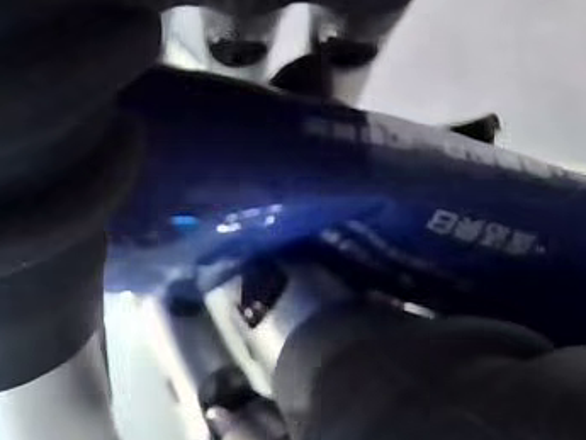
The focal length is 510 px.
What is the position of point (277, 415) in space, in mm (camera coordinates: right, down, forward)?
(-4, 51, 135)

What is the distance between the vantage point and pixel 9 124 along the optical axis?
4.9 centimetres

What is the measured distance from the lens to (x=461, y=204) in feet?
0.39

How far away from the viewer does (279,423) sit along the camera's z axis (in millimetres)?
133

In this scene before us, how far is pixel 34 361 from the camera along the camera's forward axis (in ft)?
0.23

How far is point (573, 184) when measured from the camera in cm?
14.1

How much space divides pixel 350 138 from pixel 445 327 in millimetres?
41

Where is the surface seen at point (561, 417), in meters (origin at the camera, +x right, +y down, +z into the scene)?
(0.040, 0.030, 0.086)

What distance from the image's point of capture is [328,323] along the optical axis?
0.10m

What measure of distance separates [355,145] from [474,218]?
0.116 ft

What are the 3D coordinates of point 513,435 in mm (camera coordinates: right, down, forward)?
(33, 33, 85)

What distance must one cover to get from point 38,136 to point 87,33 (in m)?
0.01

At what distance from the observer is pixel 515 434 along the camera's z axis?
0.279 feet

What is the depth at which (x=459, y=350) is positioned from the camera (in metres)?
0.10

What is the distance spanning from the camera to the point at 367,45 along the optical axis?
0.12 meters

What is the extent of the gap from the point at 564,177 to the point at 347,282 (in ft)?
0.21
